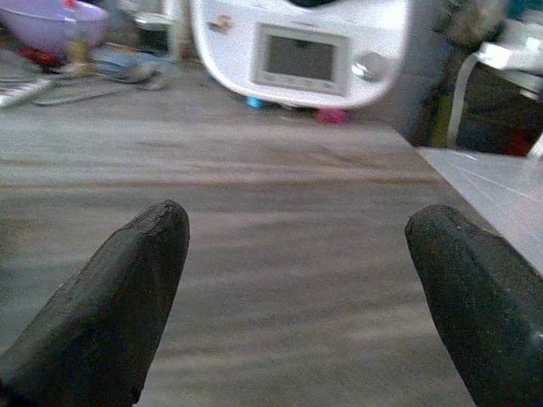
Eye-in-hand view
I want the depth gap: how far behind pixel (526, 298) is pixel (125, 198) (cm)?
18.7

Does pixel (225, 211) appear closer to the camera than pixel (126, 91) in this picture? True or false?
True.

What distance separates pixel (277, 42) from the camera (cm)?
43.5

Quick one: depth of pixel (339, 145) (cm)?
38.5

